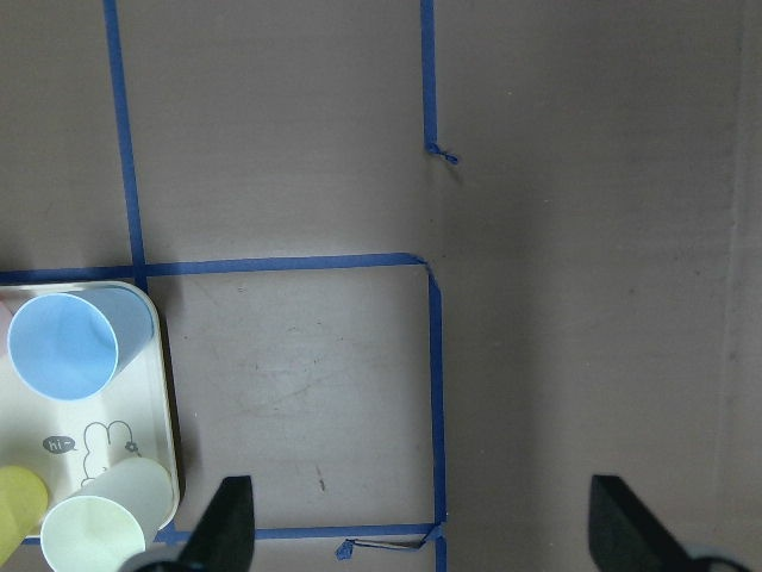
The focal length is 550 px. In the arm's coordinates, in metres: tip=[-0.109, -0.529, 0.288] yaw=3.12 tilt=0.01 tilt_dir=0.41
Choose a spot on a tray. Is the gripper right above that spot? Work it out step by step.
Tray: at (107, 429)
Going straight down, the gripper lands at: (404, 316)
Offset right in the image ≈ -0.257 m
Offset up in the image ≈ -0.096 m
Image right, in the arm's axes = (cos(yaw), sin(yaw)) = (cos(3.12), sin(3.12)) = (-1.000, 0.022)
Image up, in the arm's axes = (-sin(yaw), cos(yaw)) = (-0.022, -1.000)
Move = offset right · image right + offset up · image up = -0.257 · (-1.000, 0.022) + (-0.096) · (-0.022, -1.000) = (0.259, 0.090) m
New position = tip + move = (-0.109, -0.529) + (0.259, 0.090) = (0.150, -0.439) m
Length of the move = √(0.259² + 0.090²) = 0.274 m
Lined up (within 0.02 m)? 0.274 ≥ 0.02, so no
